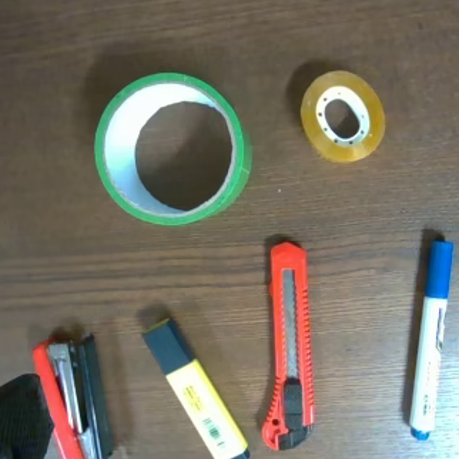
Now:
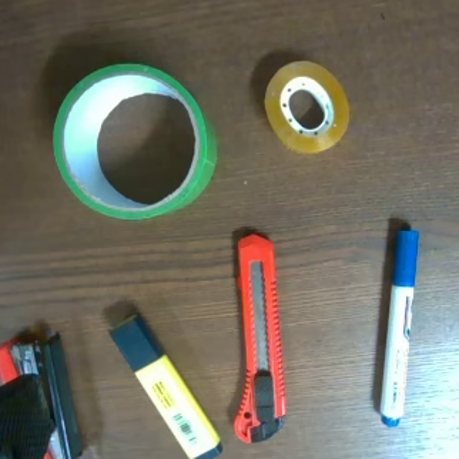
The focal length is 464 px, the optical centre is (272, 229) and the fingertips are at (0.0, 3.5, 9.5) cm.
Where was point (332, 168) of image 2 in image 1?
[367, 178]
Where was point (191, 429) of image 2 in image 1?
[220, 434]
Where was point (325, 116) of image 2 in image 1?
[361, 125]
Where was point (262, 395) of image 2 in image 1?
[291, 403]
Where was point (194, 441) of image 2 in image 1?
[222, 445]
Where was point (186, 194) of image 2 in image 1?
[221, 201]
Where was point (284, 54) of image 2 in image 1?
[321, 64]
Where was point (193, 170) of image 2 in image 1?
[229, 178]
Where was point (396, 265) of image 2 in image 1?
[430, 277]
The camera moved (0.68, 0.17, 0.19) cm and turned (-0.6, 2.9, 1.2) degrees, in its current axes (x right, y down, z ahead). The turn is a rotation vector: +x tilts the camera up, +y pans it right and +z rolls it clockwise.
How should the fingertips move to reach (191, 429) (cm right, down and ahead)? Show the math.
Same point in image 1: (220, 434)
Lens distortion: small
Without the rotation = (220, 434) rotated by (0.6, -2.9, -1.2) degrees = (201, 431)
Parallax in x = 201 - 191 = 10 px
Pixels from centre = 201 - 272 = -71 px
Depth = (focal length * move right - pixels from centre * move ahead) / parallax = (464 * 0.68 - (-71) * 0.19) / 10 = (315.52 - (-13.49)) / 10 = 329.01 / 10 = 32.9 cm
Right of the camera = (x - centre x) * depth / focal length = (191 - 272) * 32.9 / 464 = -5.7 cm
Down from the camera = (y - centre y) * depth / focal length = (429 - 229) * 32.9 / 464 = 14.2 cm
Offset = (right, down, depth) - fingertips = (-5.7, 14.2, 32.9) - (0.0, 3.5, 9.5) = (-5.7, 10.7, 23.4) cm
Is that point where the fingertips would close? no
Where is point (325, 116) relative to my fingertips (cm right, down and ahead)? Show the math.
Same point in image 1: (361, 125)
Lens distortion: small
Without the rotation = (361, 125) rotated by (0.6, -2.9, -1.2) degrees = (335, 119)
Parallax in x = 335 - 325 = 10 px
Pixels from centre = 335 - 272 = 63 px
Depth = (focal length * move right - pixels from centre * move ahead) / parallax = (464 * 0.68 - 63 * 0.19) / 10 = (315.52 - 11.97) / 10 = 303.55 / 10 = 30.4 cm
Right of the camera = (x - centre x) * depth / focal length = (325 - 272) * 30.4 / 464 = 3.5 cm
Down from the camera = (y - centre y) * depth / focal length = (116 - 229) * 30.4 / 464 = -7.4 cm
Offset = (right, down, depth) - fingertips = (3.5, -7.4, 30.4) - (0.0, 3.5, 9.5) = (3.5, -10.9, 20.9) cm
Is that point where the fingertips would close? no
